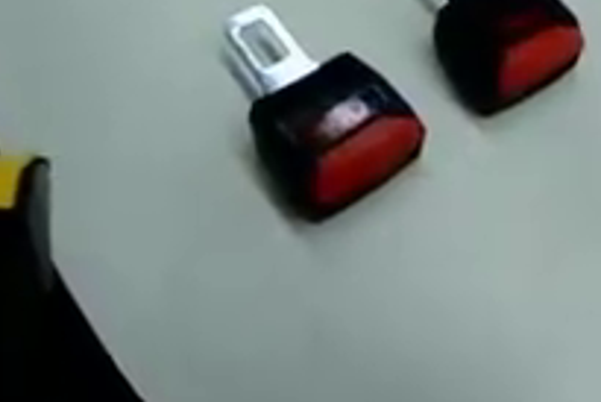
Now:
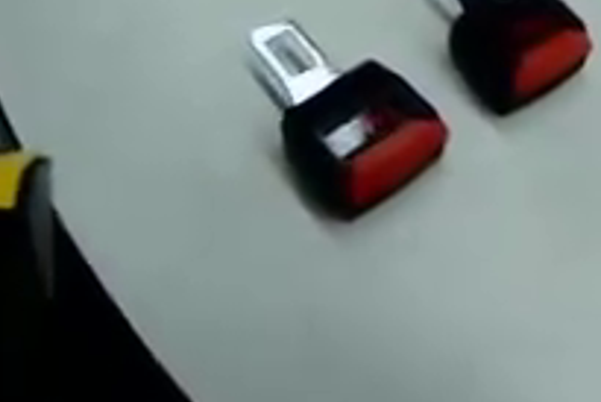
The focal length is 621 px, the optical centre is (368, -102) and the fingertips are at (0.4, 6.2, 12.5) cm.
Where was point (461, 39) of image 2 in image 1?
[445, 32]
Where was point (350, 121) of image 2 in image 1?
[321, 117]
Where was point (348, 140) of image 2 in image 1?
[319, 136]
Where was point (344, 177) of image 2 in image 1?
[313, 176]
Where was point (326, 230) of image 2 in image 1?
[295, 232]
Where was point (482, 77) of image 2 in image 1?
[466, 74]
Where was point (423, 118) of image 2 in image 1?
[399, 116]
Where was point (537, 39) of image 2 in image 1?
[525, 34]
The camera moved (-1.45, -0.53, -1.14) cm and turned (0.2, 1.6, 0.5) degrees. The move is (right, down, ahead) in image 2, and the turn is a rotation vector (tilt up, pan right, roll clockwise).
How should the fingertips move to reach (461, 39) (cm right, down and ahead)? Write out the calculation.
Match in image 1: (445, 32)
Lens distortion: small
Corrected for the turn = (445, 32) rotated by (-0.2, -1.6, -0.5) degrees = (429, 33)
Parallax in x = 429 - 461 = -32 px
Pixels from centre = 429 - 368 = 61 px
Depth = (focal length * move right - pixels from centre * move ahead) / parallax = (621 * (-1.45) - 61 * (-1.14)) / (-32) = (-900.45 - (-69.54)) / (-32) = -830.91 / (-32) = 26.0 cm
Right of the camera ~ 4.0 cm
Down from the camera ~ 6.1 cm
Offset = (right, down, depth) - fingertips = (4.0, 6.1, 26.0) - (0.4, 6.2, 12.5) = (3.6, -0.1, 13.5) cm
Between the fingers? no
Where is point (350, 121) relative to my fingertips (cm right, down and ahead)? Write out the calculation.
Match in image 1: (321, 117)
Lens distortion: small
Corrected for the turn = (321, 117) rotated by (-0.2, -1.6, -0.5) degrees = (305, 120)
Parallax in x = 305 - 350 = -45 px
Pixels from centre = 305 - 368 = -63 px
Depth = (focal length * move right - pixels from centre * move ahead) / parallax = (621 * (-1.45) - (-63) * (-1.14)) / (-45) = (-900.45 - 71.82) / (-45) = -972.27 / (-45) = 21.6 cm
Right of the camera ~ -0.7 cm
Down from the camera ~ 8.2 cm
Offset = (right, down, depth) - fingertips = (-0.7, 8.2, 21.6) - (0.4, 6.2, 12.5) = (-1.1, 2.0, 9.1) cm
Between the fingers? no
